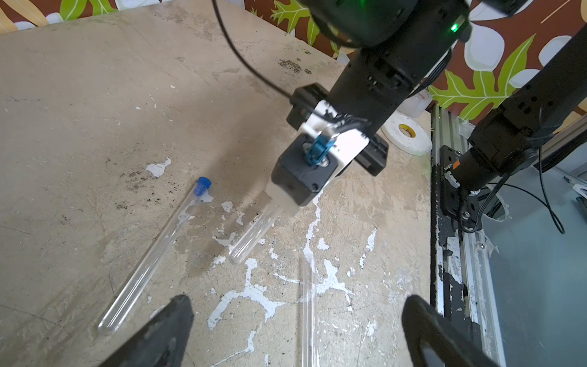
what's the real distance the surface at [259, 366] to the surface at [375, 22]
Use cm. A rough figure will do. 26 cm
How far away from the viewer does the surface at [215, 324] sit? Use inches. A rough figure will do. 8 in
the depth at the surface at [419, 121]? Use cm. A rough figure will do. 56 cm
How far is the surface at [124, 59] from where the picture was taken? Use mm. 385 mm
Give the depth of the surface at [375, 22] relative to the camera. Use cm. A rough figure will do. 13 cm
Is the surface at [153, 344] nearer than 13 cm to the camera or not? yes
